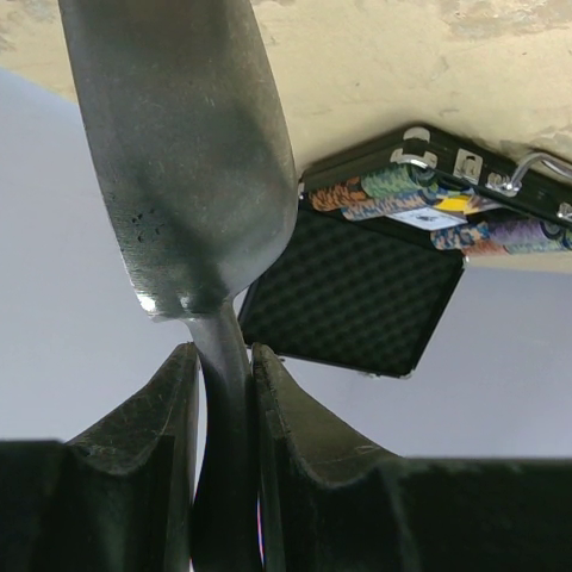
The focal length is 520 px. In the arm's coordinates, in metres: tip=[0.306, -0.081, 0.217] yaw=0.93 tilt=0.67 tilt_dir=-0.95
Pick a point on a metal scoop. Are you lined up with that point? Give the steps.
Metal scoop: pixel (174, 82)
Where the gripper would land if lowered straight down: above the picture
Offset right in the picture ~ -0.022 m
Offset up in the picture ~ 0.060 m, after correcting for the viewing angle (in raw pixels, the point is below the landing spot)
Picture right, in the arm's axes = (cos(yaw), sin(yaw)) = (cos(0.93), sin(0.93)) = (0.598, 0.802)
Picture up, in the arm's axes = (-sin(yaw), cos(yaw)) = (-0.802, 0.598)
Move = offset right * picture right + offset up * picture up = -0.022 * (0.598, 0.802) + 0.060 * (-0.802, 0.598) = (-0.061, 0.018) m
Target = tip + move = (0.306, -0.081) + (-0.061, 0.018) = (0.245, -0.063) m
Distance to move = sqrt((-0.061)**2 + 0.018**2) = 0.064 m
Lined up (within 0.02 m)? 0.064 >= 0.02, so no
